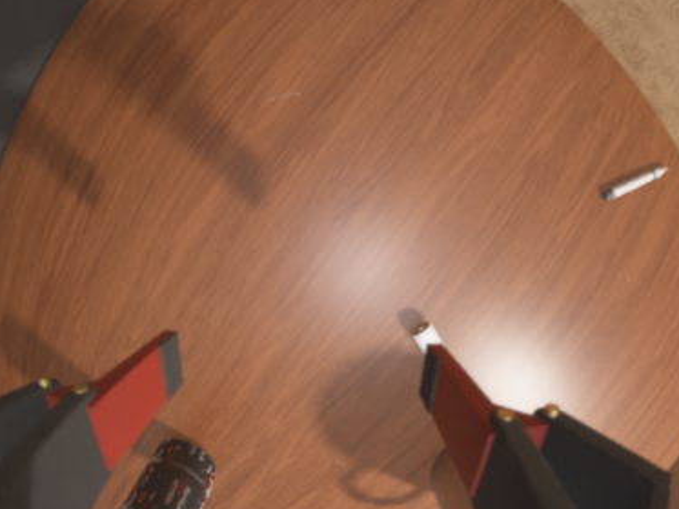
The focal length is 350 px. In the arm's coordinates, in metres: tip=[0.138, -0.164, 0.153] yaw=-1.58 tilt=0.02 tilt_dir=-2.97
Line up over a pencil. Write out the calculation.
Pencil: pixel (632, 184)
Where the gripper would land: (310, 302)
Offset right in the image: about 0.243 m
Offset up in the image: about 0.099 m
Image right, in the arm's axes = (cos(yaw), sin(yaw)) = (cos(-1.58), sin(-1.58)) = (-0.009, -1.000)
Image up, in the arm's axes = (-sin(yaw), cos(yaw)) = (1.000, -0.009)
Move = offset right * image right + offset up * image up = 0.243 * (-0.009, -1.000) + 0.099 * (1.000, -0.009) = (0.097, -0.244) m
New position = tip + move = (0.138, -0.164) + (0.097, -0.244) = (0.235, -0.408) m
Distance to move = sqrt(0.097^2 + (-0.244)^2) = 0.263 m
Lined up to begin with (within 0.02 m)? 0.263 >= 0.02, so no
